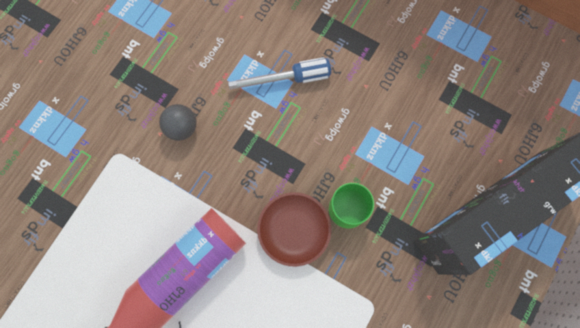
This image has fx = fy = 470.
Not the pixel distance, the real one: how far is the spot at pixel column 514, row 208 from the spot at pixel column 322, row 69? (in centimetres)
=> 26.1 cm
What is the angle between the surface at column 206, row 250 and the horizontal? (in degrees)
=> 14 deg
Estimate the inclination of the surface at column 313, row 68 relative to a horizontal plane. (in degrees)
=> 8 deg
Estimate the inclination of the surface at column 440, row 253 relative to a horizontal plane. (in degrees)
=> 90 deg
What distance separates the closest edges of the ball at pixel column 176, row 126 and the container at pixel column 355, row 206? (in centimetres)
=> 17.8 cm
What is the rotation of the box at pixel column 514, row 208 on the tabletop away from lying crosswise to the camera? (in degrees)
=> 34 deg
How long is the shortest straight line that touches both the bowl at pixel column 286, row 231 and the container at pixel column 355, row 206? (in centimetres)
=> 0.3 cm
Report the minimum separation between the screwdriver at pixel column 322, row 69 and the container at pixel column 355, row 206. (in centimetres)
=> 13.8 cm
